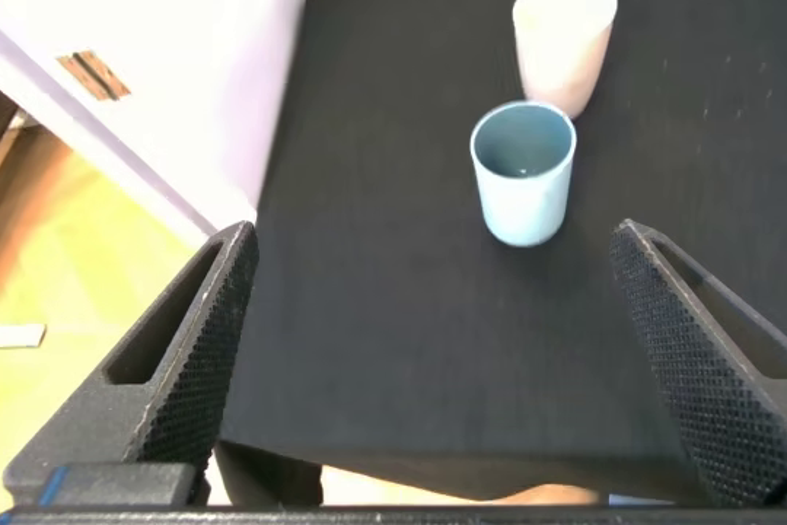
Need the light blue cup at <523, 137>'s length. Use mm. About 112mm.
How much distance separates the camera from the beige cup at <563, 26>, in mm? About 382mm.
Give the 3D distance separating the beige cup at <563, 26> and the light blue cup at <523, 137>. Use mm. About 106mm.
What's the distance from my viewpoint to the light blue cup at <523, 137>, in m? About 0.362m.
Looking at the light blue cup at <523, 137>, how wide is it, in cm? About 6.3cm.
